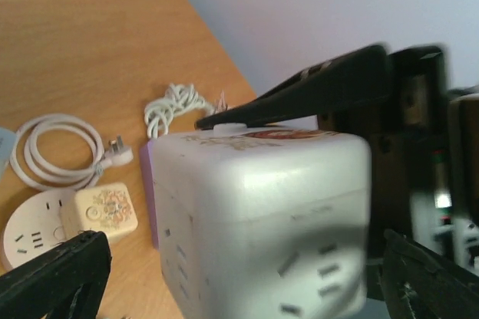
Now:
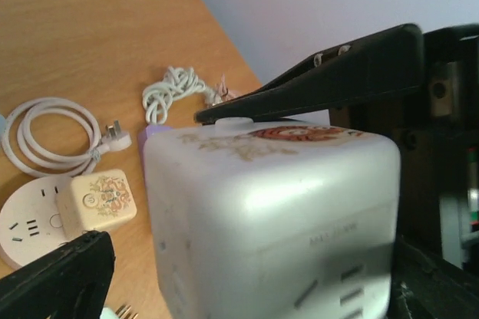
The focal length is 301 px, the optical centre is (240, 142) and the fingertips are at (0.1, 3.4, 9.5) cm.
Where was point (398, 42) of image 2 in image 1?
[367, 59]
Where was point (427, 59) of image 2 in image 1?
[396, 74]
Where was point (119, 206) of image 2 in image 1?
[121, 219]
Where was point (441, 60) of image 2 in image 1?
[409, 74]
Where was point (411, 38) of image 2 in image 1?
[378, 57]
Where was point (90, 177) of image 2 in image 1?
[94, 190]
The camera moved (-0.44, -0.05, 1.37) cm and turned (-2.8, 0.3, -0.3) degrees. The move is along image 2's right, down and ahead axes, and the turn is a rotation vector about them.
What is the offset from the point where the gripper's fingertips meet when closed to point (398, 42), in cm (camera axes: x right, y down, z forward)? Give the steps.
Same point in image 1: (367, 59)
Lens distortion: small
Corrected for the turn = (367, 59) rotated by (2.8, -0.3, 0.3) degrees = (367, 44)
Shift in x = 367 − 398 = -31 px
Pixels from centre = 367 − 240 = 127 px
Depth = (focal length × move right − pixels from centre × move ahead) / shift = (301 × (-0.44) − 127 × 1.37) / (-31) = (-132.44 − 173.99) / (-31) = -306.43 / (-31) = 9.9 cm
Right of the camera = (x − centre x) × depth / focal length = (398 − 240) × 9.9 / 301 = 5.2 cm
Down from the camera = (y − centre y) × depth / focal length = (42 − 142) × 9.9 / 301 = -3.3 cm
Offset = (right, down, depth) − fingertips = (5.2, -3.3, 9.9) − (0.1, 3.4, 9.5) = (5.1, -6.7, 0.4) cm
Between the fingers? no
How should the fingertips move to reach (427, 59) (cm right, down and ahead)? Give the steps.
Same point in image 1: (396, 74)
Lens distortion: small
Corrected for the turn = (396, 74) rotated by (2.8, -0.3, 0.3) degrees = (396, 59)
Shift in x = 396 − 427 = -31 px
Pixels from centre = 396 − 240 = 156 px
Depth = (focal length × move right − pixels from centre × move ahead) / shift = (301 × (-0.44) − 156 × 1.37) / (-31) = (-132.44 − 213.72) / (-31) = -346.16 / (-31) = 11.2 cm
Right of the camera = (x − centre x) × depth / focal length = (427 − 240) × 11.2 / 301 = 7.0 cm
Down from the camera = (y − centre y) × depth / focal length = (59 − 142) × 11.2 / 301 = -3.1 cm
Offset = (right, down, depth) − fingertips = (7.0, -3.1, 11.2) − (0.1, 3.4, 9.5) = (6.9, -6.5, 1.7) cm
Between the fingers? no
